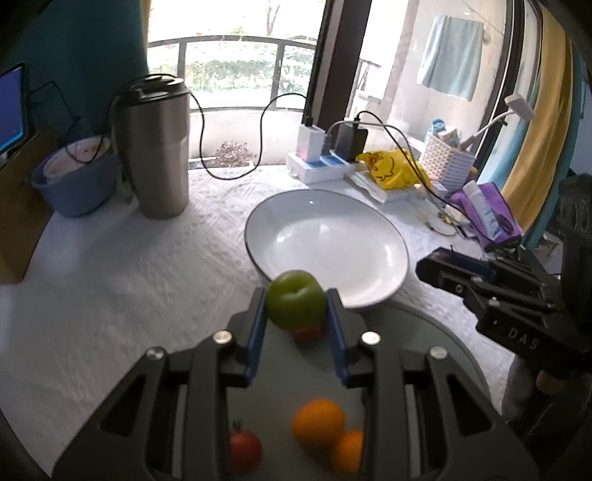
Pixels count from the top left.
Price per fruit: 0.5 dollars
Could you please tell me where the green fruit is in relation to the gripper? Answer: Between the gripper's two fingers.
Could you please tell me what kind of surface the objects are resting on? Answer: They are on a table with a whitish, textured covering.
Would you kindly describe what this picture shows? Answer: A black gripper holds a round green fruit near a white plate, with other fruit, a metal tumbler and various household items on a table by a window.
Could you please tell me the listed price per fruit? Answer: 0.5 dollars
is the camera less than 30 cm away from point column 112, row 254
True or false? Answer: True
